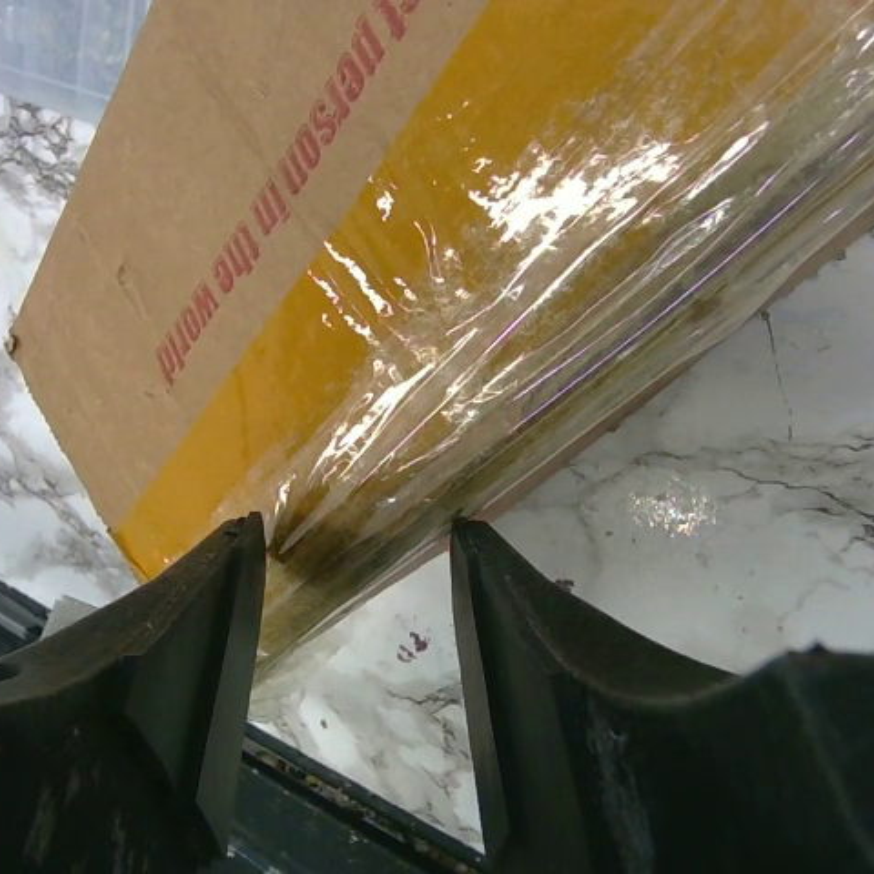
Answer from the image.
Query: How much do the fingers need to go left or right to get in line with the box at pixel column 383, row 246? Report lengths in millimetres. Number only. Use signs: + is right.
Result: +5
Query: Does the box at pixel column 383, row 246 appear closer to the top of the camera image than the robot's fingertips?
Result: yes
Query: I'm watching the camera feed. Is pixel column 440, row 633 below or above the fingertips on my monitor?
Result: below
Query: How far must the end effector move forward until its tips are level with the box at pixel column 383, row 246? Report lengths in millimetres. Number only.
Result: 20
